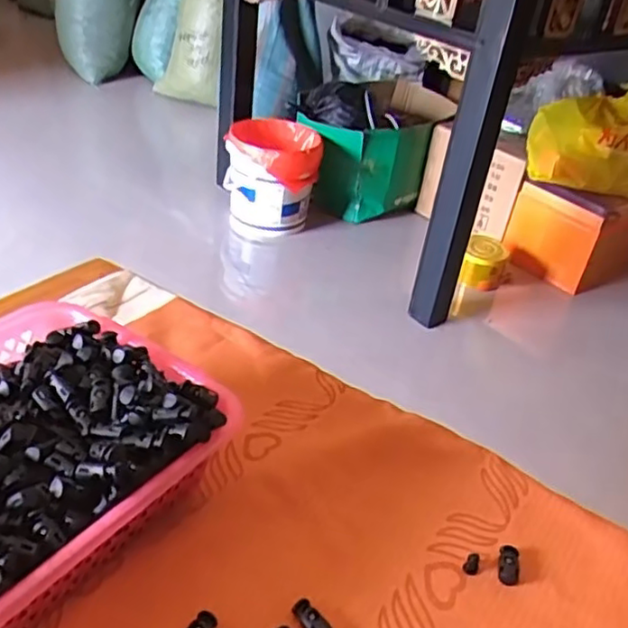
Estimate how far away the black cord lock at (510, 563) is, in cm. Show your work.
Opposite edges: (509, 545), (508, 586)
Actual size ≈ 2.9 cm
Size in pixels = sqrt((509 - 508)^2 + (586 - 545)^2) = 41 px
Focal length ≈ 660 px
Depth = focal length * actual size / size in pixels = 660 * 2.9 / 41 = 46.7 cm
